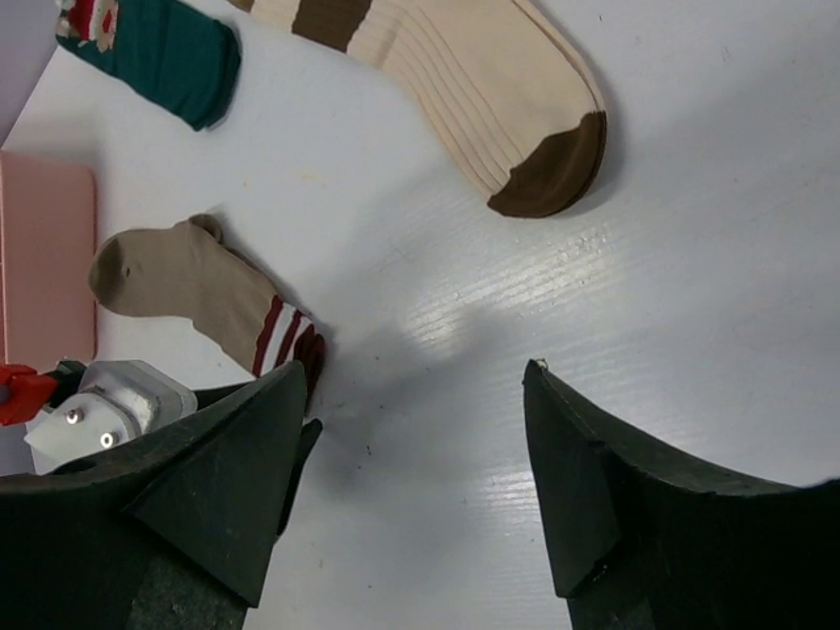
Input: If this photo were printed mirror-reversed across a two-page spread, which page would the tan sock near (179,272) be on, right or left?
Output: right
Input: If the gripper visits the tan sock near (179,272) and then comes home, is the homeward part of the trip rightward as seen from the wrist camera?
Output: yes
